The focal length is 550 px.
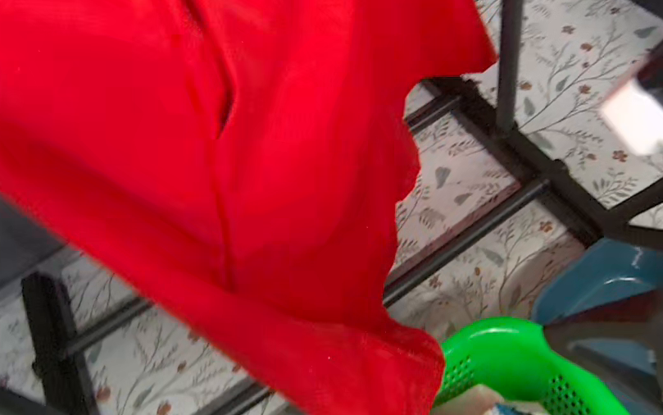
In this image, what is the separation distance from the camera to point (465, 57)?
0.598 meters

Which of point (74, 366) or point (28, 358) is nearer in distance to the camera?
point (74, 366)

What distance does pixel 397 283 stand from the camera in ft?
1.930

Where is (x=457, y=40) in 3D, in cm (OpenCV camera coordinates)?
(13.8, -17.0, 57.7)

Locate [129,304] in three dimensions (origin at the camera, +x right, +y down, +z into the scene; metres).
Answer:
(-0.223, 0.099, 0.646)

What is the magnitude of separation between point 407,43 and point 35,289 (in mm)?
492

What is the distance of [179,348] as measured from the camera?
62.5cm

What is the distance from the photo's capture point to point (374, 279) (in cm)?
50.7

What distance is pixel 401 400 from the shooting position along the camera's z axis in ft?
1.335

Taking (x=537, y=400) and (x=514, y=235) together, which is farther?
(x=514, y=235)

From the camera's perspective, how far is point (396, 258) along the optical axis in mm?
621

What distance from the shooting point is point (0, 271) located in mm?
736

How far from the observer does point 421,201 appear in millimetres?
652

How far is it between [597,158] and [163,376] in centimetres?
53.8

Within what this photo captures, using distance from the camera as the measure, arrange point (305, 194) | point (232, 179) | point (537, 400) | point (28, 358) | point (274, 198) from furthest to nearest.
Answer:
point (28, 358) > point (537, 400) > point (305, 194) > point (274, 198) > point (232, 179)

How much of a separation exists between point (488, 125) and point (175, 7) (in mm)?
516

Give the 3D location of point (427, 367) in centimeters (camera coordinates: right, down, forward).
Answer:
(7.6, 11.5, 43.5)

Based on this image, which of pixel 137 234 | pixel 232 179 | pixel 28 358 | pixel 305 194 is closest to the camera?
pixel 137 234

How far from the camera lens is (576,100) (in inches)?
26.63

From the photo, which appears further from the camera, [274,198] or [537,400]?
[537,400]

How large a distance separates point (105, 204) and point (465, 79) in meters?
0.563

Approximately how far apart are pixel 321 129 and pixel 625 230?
0.190 metres

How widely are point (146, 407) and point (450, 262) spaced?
0.347 metres
